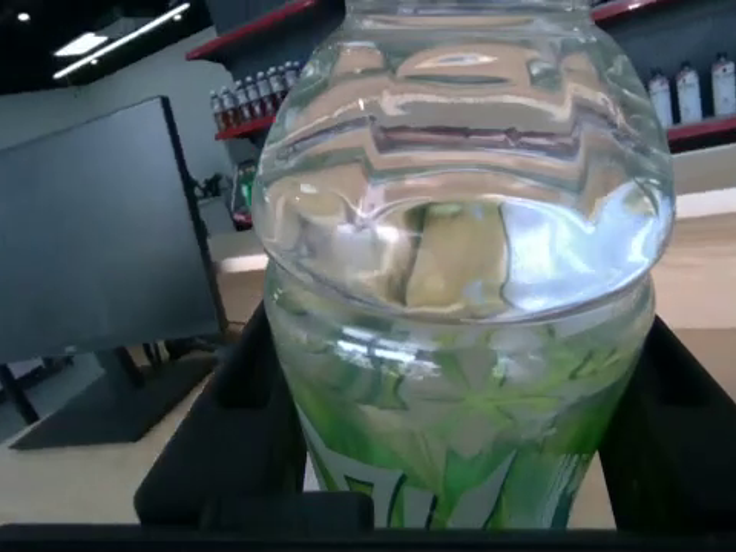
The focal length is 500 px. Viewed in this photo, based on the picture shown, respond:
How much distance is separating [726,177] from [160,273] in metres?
0.61

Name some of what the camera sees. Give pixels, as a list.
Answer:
- bottle (456, 292)

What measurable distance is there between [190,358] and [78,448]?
19.5cm

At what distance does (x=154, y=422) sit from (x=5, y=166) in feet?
1.29

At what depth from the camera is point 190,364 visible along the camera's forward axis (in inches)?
32.25

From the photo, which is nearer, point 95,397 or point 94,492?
point 94,492

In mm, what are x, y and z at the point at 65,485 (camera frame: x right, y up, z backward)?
(-358, -249, -624)

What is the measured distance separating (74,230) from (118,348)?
0.18 metres

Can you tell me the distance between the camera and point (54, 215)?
0.70 metres

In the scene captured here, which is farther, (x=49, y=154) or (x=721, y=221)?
(x=49, y=154)

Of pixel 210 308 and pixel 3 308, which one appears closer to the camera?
pixel 210 308

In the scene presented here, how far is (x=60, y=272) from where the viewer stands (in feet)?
2.37

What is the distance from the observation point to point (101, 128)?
24.91 inches

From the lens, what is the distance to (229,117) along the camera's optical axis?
6.963 feet

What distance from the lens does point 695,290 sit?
47.7 cm

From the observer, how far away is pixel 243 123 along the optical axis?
83.40 inches

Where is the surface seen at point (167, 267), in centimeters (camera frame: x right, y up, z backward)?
(-24.7, 1.0, -64.5)

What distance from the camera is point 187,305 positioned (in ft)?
2.11
